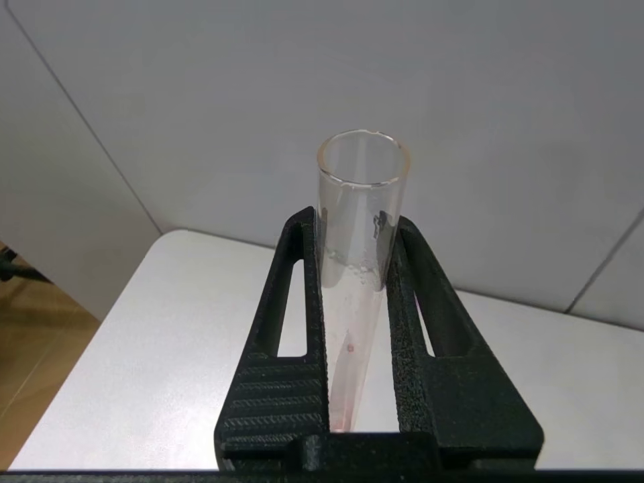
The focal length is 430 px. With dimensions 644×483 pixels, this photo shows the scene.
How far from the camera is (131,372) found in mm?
370

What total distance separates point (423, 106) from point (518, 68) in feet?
0.17

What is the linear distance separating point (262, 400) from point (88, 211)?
0.51m

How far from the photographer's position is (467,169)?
270mm

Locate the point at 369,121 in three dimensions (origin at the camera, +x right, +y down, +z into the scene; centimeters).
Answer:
(2.9, -7.3, 26.3)

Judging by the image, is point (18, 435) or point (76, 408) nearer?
point (76, 408)

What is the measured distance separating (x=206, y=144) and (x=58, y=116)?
14.5 centimetres

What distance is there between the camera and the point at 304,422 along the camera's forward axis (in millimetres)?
71

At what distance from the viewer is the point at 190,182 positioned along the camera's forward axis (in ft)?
1.26

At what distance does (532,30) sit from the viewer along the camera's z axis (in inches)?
7.55

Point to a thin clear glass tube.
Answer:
(360,221)

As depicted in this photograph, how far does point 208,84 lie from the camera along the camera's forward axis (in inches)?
10.92

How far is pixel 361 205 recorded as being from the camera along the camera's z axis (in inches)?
4.13

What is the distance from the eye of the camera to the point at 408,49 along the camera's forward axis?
0.712 feet

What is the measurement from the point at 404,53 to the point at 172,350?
304 mm

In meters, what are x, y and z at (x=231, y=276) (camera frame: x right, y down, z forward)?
(-0.088, 0.033, 0.420)

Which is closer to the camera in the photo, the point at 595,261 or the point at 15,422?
the point at 595,261

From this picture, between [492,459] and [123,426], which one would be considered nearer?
[492,459]
